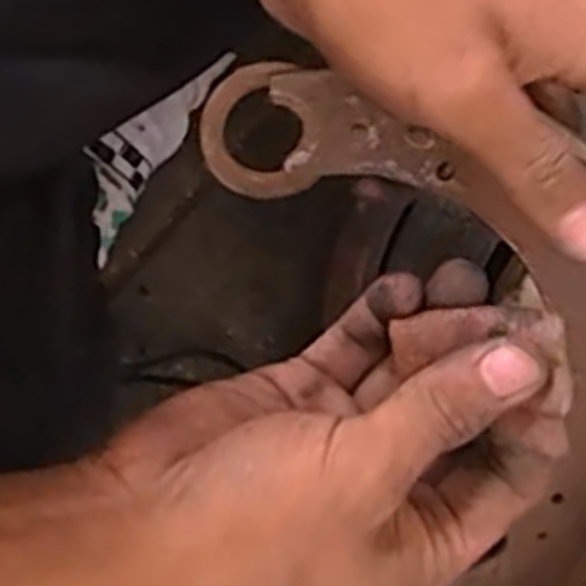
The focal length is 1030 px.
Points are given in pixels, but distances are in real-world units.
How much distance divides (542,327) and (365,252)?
5.34 inches

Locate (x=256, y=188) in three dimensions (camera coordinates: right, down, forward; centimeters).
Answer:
(-1.2, -3.4, 33.1)

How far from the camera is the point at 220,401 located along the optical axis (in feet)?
1.07

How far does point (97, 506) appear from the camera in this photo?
294 mm

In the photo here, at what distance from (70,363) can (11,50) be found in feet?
0.37

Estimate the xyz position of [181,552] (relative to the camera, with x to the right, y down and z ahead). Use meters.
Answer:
(-0.030, 0.066, 0.280)

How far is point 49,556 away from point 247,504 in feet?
0.18

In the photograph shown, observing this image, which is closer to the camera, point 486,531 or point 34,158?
point 486,531

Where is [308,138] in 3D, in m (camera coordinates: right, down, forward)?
(0.005, -0.049, 0.322)

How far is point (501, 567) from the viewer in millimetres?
408

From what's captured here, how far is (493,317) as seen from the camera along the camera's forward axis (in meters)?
0.31

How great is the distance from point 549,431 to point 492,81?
103 mm

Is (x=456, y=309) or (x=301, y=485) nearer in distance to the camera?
(x=301, y=485)

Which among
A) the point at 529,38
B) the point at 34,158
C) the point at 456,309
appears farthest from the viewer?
the point at 34,158

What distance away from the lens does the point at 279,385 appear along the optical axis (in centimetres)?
34.1

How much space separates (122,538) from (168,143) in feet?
0.70

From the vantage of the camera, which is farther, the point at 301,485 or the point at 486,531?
the point at 486,531

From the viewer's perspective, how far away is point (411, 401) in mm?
302

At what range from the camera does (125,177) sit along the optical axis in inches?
17.27

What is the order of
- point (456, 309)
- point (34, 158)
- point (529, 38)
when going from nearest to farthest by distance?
point (529, 38), point (456, 309), point (34, 158)

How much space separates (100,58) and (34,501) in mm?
156

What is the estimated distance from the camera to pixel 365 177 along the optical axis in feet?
1.08

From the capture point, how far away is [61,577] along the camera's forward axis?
0.913 feet
